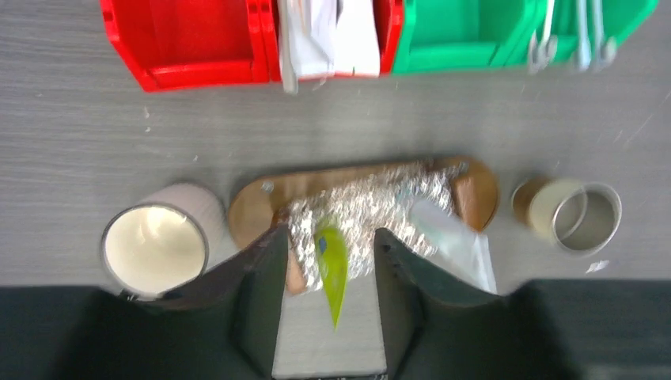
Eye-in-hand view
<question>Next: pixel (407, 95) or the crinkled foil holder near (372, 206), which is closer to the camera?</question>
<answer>The crinkled foil holder near (372, 206)</answer>
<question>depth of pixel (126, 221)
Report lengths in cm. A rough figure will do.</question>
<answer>Around 29 centimetres</answer>
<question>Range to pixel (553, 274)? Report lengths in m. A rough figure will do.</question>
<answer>Around 0.46 metres</answer>
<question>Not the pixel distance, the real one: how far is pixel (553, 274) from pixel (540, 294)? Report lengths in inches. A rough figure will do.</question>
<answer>Around 21 inches</answer>
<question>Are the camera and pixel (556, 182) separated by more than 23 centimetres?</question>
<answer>Yes</answer>
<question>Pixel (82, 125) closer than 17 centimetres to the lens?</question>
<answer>No</answer>
